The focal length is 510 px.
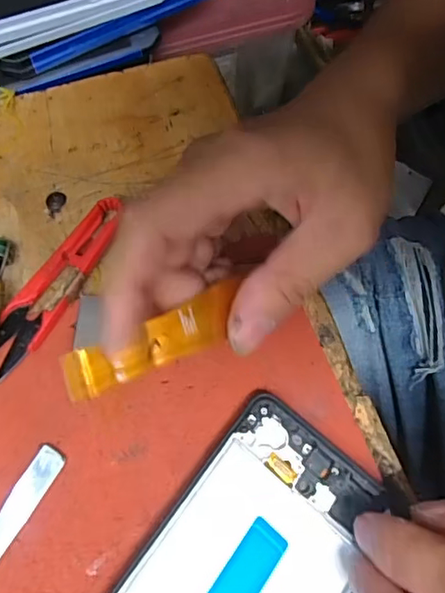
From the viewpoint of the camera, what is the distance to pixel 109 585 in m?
0.225

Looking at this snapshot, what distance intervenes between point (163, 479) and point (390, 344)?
227 millimetres

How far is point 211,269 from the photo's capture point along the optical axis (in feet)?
0.731

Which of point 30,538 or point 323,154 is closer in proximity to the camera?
point 323,154

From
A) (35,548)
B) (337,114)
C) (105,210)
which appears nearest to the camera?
(337,114)

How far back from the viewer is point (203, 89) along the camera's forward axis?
304mm

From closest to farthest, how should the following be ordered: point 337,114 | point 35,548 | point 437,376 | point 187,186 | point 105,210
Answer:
point 187,186
point 337,114
point 35,548
point 105,210
point 437,376

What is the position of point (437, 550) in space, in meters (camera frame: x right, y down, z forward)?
(0.067, 0.074, 0.181)

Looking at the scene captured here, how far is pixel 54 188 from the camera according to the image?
11.06 inches

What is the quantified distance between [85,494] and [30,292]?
9.1 cm

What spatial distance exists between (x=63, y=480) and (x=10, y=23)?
9.88 inches

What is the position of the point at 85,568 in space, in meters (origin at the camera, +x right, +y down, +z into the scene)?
(-0.053, 0.099, 0.227)

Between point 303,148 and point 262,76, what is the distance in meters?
0.294

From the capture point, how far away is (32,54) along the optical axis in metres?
0.300

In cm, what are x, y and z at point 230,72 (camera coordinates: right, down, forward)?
(0.7, -19.4, 40.8)

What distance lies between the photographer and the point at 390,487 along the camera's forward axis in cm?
23.9

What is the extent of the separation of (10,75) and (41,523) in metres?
0.252

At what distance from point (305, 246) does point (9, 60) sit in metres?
0.235

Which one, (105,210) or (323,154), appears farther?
(105,210)

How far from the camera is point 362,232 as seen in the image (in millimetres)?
195

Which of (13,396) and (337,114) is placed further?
(13,396)

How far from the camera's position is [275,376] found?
0.816ft

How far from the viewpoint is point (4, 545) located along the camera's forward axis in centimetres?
22.7
